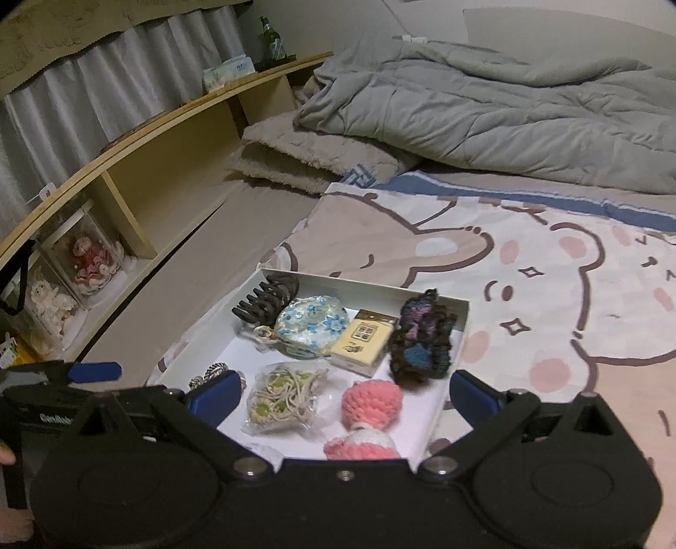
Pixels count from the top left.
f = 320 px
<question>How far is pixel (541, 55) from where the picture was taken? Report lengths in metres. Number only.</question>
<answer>0.746</answer>
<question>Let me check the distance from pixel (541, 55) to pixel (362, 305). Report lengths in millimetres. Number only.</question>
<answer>1077</answer>
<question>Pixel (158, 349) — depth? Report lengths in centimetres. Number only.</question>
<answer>49.2</answer>
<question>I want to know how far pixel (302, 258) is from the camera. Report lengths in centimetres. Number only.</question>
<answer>55.0</answer>
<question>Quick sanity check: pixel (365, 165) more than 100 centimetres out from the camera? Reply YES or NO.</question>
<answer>NO</answer>
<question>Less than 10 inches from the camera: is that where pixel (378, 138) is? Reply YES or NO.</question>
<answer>NO</answer>
